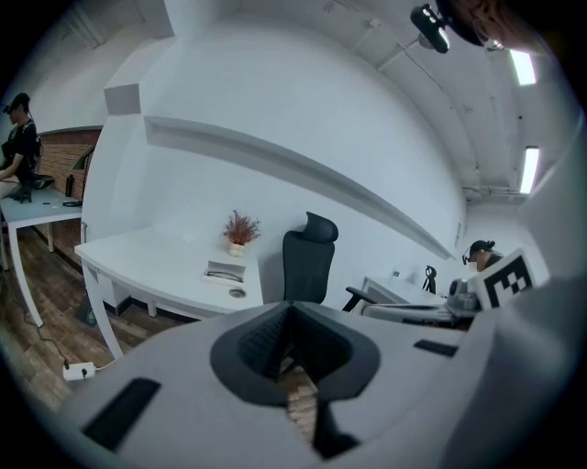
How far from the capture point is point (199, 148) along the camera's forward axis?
72.0cm

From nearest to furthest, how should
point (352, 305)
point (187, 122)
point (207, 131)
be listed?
point (187, 122)
point (207, 131)
point (352, 305)

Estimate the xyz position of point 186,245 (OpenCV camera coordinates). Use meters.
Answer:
(-0.604, 0.066, 0.671)

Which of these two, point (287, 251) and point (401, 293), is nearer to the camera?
point (287, 251)

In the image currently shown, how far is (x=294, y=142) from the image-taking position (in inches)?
29.62

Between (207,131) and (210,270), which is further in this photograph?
(207,131)

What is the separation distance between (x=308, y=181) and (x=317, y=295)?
83.9cm

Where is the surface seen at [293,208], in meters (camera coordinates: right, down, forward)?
(-0.002, -0.186, 0.973)

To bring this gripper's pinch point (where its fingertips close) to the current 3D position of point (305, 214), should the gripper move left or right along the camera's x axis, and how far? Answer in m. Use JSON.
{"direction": "right", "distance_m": 0.085}

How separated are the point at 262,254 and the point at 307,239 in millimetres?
338

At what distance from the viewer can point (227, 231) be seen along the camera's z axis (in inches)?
30.63

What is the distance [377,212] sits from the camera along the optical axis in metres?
1.219

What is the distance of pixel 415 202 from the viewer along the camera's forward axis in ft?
3.917

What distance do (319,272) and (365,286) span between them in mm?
710

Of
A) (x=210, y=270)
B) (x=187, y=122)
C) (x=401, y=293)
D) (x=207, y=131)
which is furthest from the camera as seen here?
(x=401, y=293)

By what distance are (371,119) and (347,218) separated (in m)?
0.916

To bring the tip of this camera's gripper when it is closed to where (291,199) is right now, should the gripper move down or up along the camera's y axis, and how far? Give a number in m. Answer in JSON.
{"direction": "up", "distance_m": 0.302}

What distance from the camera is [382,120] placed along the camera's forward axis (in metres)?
0.938

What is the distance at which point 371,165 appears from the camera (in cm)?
94.7

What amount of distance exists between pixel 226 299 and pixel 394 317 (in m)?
0.453

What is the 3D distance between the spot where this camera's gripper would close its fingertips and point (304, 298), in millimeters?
848

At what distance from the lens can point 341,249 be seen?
1.156 metres

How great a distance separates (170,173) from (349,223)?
1.408m

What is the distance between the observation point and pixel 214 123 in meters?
0.597

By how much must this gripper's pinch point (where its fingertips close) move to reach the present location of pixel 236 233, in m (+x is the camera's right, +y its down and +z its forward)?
(-0.340, -0.061, 0.662)

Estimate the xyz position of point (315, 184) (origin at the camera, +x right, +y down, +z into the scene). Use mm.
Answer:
(169, -374, 994)

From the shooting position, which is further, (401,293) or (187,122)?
(401,293)
